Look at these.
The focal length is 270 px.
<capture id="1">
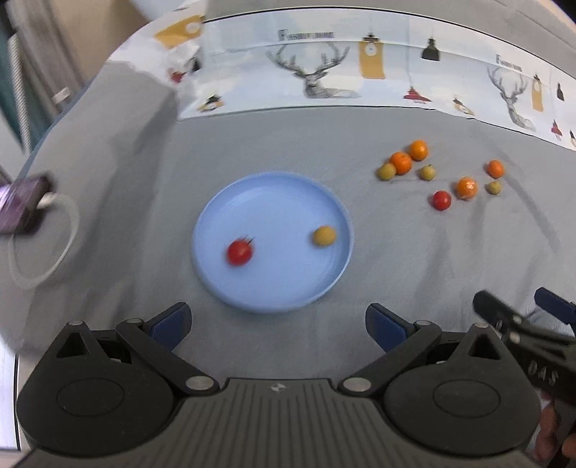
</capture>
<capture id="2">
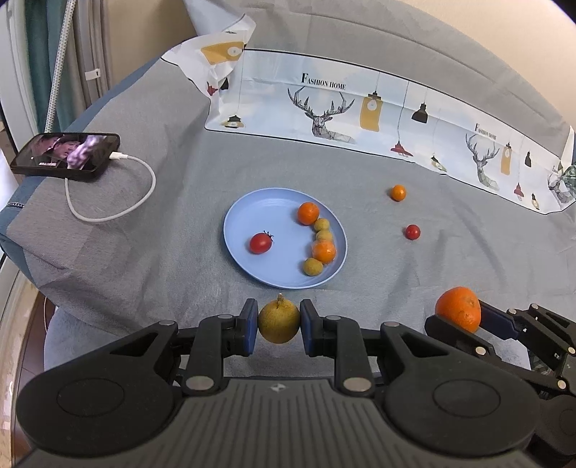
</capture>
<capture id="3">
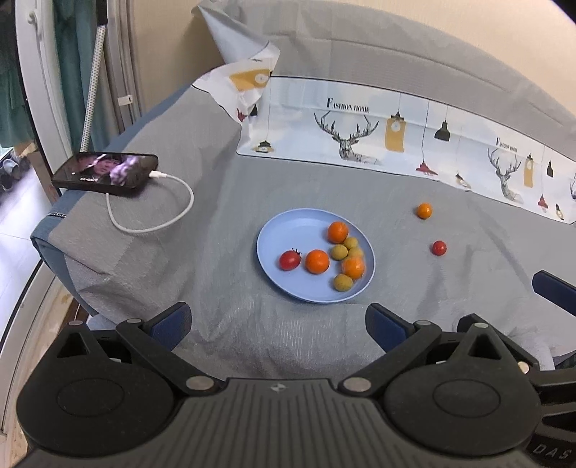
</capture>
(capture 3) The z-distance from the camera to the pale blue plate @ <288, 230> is 0.468 m.
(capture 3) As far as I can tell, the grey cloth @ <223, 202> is 0.514 m from the camera.
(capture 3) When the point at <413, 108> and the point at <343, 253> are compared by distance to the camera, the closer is the point at <343, 253>.
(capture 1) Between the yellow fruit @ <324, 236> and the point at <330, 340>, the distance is 0.123 m.
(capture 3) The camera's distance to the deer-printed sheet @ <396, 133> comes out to 0.702 m.
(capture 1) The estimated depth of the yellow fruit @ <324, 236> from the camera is 0.321 m.
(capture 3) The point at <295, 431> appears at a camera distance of 0.045 m.
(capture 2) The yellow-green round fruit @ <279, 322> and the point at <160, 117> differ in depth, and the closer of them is the yellow-green round fruit @ <279, 322>.
